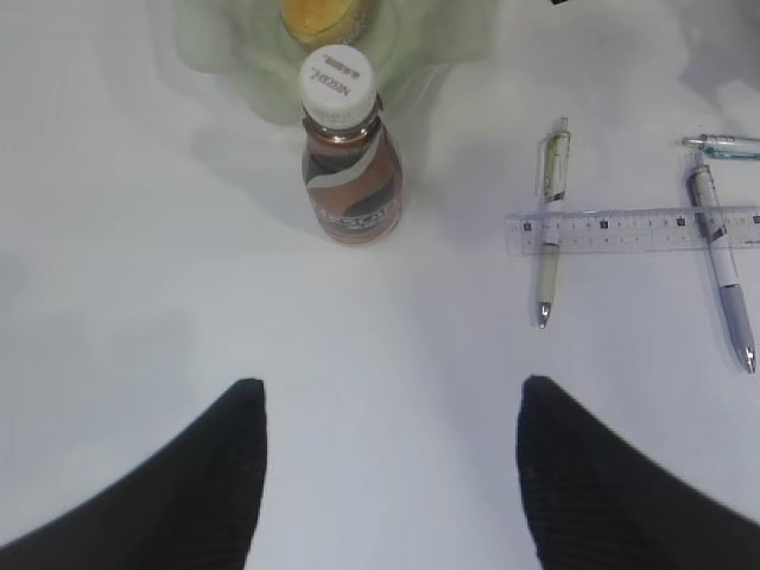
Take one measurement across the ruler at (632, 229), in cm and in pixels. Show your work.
Physical span ≈ 2.9 cm
Edge pixels: (632, 210), (634, 252)
Span in the image = √((634 − 632)² + (252 − 210)²) = 42 px
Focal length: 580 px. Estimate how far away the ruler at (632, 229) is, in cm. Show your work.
Distance from the camera = focal length × physical span / span in the image = 580 × 2.9 / 42 = 40.0 cm
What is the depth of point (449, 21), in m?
0.406
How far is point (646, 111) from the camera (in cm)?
41.7
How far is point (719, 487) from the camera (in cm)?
35.2
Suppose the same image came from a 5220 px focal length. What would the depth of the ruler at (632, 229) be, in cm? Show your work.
Distance from the camera = focal length × physical span / span in the image = 5220 × 2.9 / 42 = 360.4 cm
